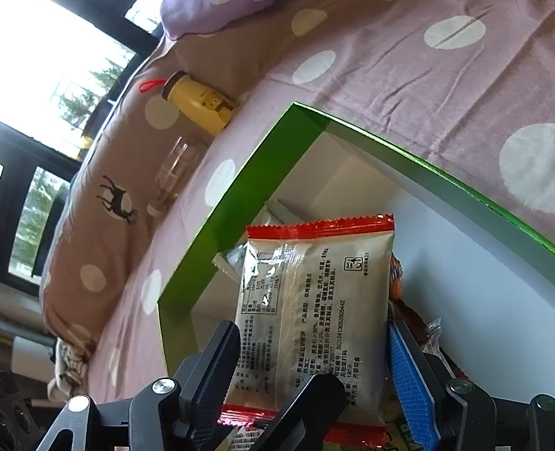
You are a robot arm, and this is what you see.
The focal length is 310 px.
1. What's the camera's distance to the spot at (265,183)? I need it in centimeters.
23.2 centimeters
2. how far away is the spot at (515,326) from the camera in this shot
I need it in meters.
0.109 meters
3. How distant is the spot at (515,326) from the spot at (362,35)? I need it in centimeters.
36.5 centimeters
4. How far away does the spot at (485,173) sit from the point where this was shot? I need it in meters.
0.156 meters
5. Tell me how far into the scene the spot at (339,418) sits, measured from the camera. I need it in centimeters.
9.9 centimeters
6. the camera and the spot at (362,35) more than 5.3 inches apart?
Yes
